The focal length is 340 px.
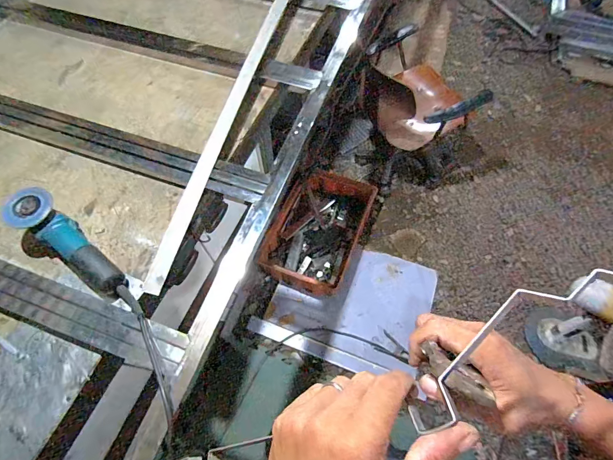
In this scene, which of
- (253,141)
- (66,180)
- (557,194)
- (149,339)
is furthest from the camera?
(557,194)

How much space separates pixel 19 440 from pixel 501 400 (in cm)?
75.5

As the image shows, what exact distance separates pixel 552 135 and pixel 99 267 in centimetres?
218.9

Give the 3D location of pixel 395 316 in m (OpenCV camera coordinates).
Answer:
(0.380, 0.368, 1.454)

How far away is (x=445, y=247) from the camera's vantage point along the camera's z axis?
5.274 feet

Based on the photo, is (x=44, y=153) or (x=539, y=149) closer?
(x=44, y=153)

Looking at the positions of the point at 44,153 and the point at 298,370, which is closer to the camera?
the point at 44,153

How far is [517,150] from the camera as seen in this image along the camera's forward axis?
5.944ft

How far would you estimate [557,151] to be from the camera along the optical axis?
181.3 centimetres

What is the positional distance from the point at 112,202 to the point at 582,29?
263.2cm

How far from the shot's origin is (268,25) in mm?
1019

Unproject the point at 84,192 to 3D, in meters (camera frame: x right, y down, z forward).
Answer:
(-0.546, -0.092, 0.832)

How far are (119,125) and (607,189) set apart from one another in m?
2.158

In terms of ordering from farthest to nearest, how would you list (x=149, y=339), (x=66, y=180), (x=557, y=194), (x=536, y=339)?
1. (x=557, y=194)
2. (x=536, y=339)
3. (x=66, y=180)
4. (x=149, y=339)

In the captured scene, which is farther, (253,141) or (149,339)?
(253,141)

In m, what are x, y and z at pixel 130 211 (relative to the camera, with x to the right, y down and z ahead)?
(-0.418, -0.044, 0.803)

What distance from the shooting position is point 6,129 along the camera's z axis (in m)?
0.913

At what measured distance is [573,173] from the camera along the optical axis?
1755 millimetres

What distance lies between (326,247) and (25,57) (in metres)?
1.256

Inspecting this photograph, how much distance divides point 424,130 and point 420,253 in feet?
1.866

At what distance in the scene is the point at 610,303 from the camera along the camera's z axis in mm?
1076

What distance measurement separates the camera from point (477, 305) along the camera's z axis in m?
1.472

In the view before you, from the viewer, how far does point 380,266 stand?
1542 mm
